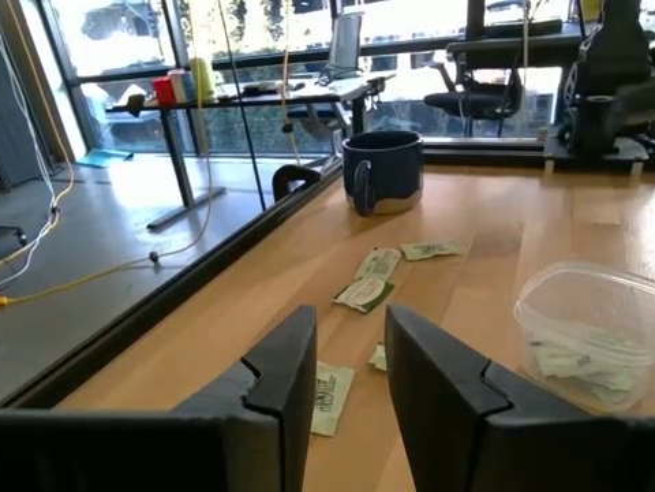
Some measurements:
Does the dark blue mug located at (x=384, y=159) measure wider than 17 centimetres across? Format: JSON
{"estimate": false}
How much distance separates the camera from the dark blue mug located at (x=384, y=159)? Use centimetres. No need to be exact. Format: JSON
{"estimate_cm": 54}
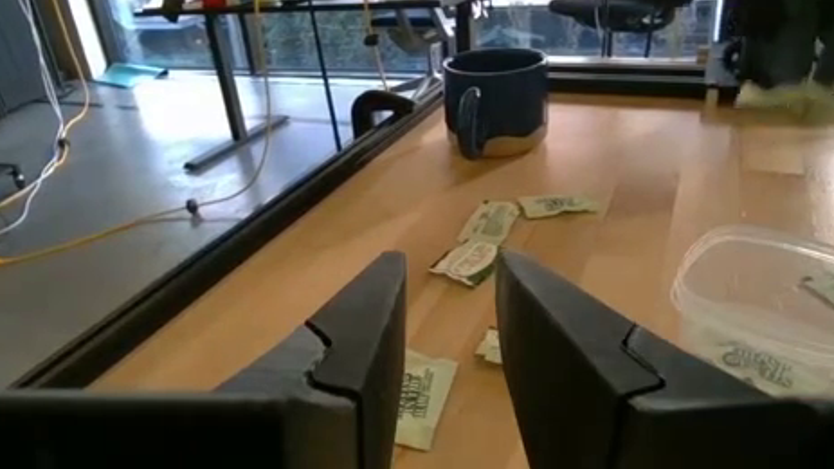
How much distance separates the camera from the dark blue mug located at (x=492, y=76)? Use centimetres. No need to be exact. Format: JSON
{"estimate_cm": 54}
